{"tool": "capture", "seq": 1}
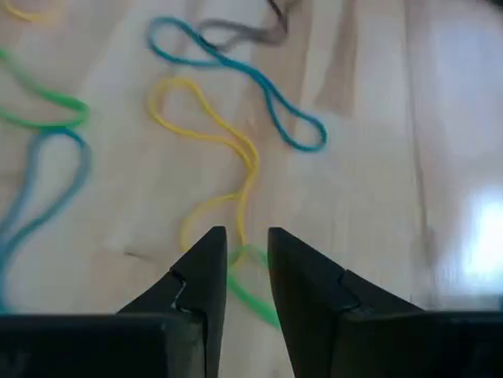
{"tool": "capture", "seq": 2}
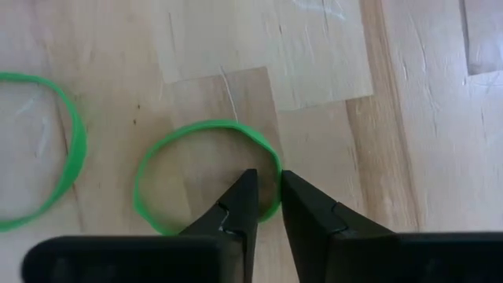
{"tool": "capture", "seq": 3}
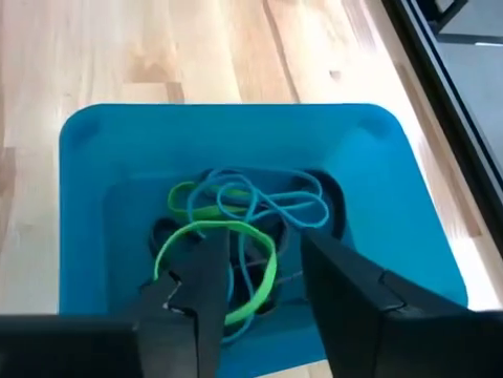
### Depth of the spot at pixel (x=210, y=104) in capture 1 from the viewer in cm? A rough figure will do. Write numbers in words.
twenty-two centimetres

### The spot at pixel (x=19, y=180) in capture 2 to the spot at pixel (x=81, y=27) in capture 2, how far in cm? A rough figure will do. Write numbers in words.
six centimetres

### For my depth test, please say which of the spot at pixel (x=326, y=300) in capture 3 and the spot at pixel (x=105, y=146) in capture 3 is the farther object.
the spot at pixel (x=105, y=146) in capture 3

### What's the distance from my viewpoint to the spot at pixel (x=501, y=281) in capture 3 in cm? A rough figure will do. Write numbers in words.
twenty-seven centimetres

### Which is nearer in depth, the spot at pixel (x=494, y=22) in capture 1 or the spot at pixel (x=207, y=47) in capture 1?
the spot at pixel (x=207, y=47) in capture 1

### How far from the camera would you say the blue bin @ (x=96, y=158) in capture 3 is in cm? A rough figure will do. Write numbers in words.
eighteen centimetres

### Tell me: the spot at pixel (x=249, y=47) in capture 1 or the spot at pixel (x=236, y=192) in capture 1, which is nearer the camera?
the spot at pixel (x=236, y=192) in capture 1

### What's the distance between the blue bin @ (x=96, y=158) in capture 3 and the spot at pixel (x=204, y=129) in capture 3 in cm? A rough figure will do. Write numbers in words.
six centimetres

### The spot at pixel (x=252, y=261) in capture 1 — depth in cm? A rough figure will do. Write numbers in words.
eighteen centimetres

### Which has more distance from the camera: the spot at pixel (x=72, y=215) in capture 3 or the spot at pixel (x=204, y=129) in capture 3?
the spot at pixel (x=204, y=129) in capture 3

